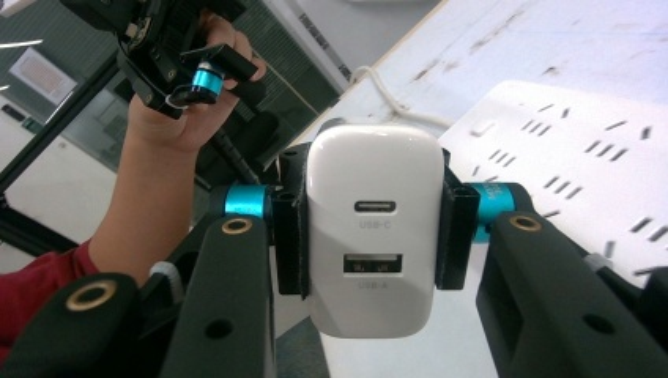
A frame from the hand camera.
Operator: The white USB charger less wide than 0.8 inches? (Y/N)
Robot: N
